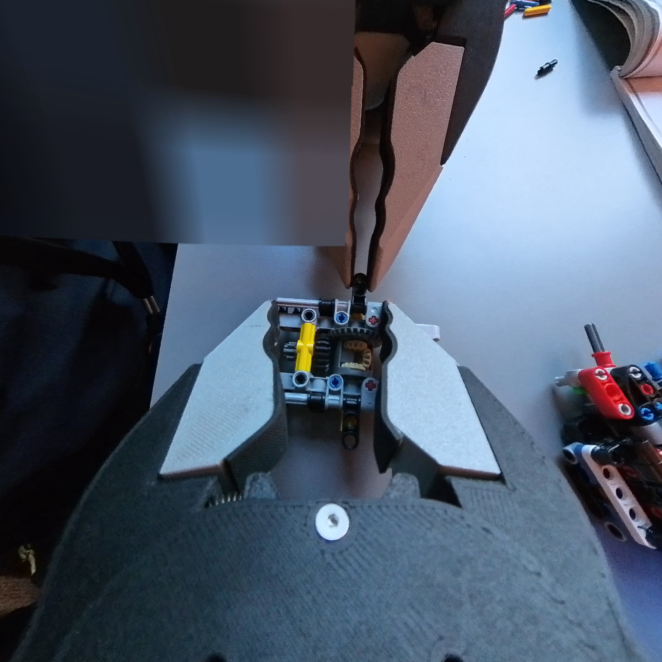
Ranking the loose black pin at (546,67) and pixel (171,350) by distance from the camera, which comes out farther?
The loose black pin at (546,67)
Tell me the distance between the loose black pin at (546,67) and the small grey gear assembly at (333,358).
0.297 m
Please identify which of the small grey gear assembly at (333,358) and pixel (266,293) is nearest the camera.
The small grey gear assembly at (333,358)
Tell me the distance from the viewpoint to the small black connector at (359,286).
0.146 m
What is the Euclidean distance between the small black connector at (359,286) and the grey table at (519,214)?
0.129 m
